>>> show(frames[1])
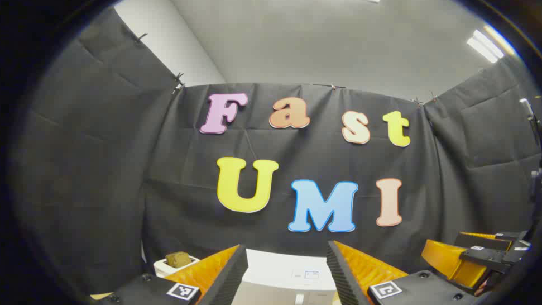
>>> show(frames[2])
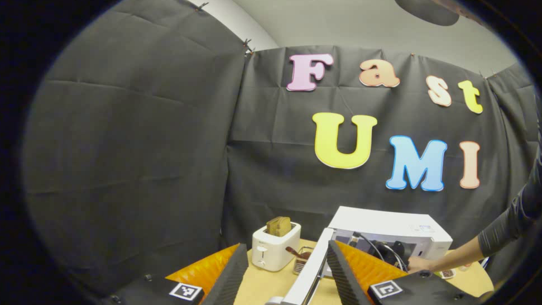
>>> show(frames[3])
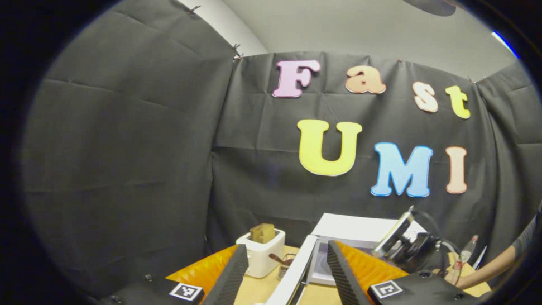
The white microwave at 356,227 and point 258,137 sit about 29.4 inches from each other.
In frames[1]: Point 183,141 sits 43.1 inches from the camera.
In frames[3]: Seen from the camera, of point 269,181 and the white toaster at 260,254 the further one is point 269,181.
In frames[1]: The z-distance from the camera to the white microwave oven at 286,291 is 15.0 inches.
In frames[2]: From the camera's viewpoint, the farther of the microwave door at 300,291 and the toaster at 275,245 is the toaster.
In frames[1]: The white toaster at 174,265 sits 21.4 inches from the camera.
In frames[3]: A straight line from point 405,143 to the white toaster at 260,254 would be 38.0 inches long.
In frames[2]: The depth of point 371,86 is 34.9 inches.
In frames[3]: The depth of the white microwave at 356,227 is 20.8 inches.
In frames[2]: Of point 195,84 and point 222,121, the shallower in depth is point 195,84.
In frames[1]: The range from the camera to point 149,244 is 32.5 inches.
